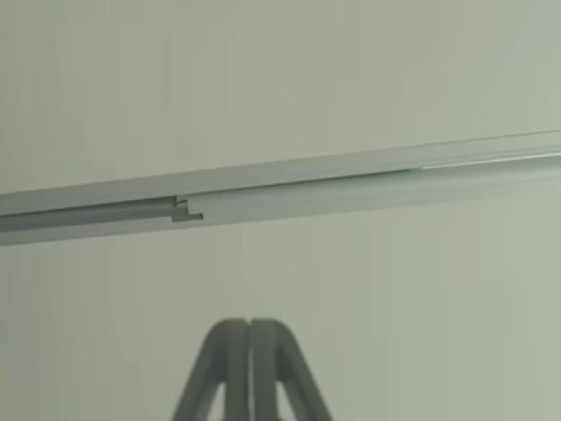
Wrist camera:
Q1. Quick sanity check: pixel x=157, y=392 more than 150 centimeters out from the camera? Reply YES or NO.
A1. NO.

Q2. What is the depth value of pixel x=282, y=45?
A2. 63 centimeters.

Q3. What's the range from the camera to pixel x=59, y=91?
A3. 64 centimeters.

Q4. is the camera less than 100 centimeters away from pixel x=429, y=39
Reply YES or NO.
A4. YES.

